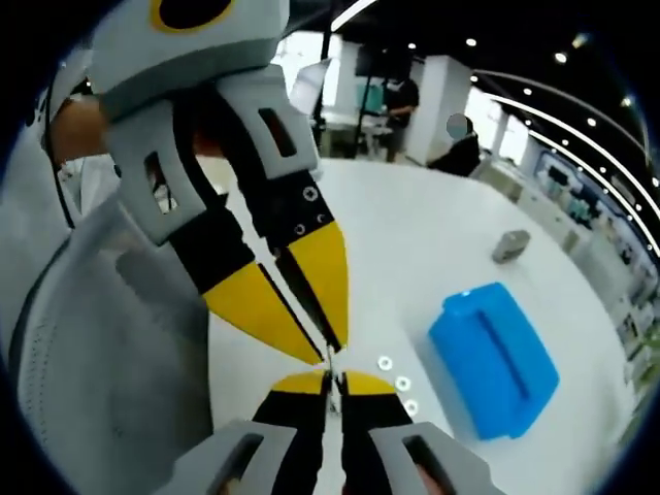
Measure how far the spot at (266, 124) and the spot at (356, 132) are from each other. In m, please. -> About 1.898 meters, straight-line.
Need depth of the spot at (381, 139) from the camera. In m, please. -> 2.008 meters or so.
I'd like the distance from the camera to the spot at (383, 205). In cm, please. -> I'd estimate 45.7 centimeters.
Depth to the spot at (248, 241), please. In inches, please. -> It's roughly 12.4 inches from the lens.
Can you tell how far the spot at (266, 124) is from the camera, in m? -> Its depth is about 0.067 meters.
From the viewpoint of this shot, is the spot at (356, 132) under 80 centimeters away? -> no
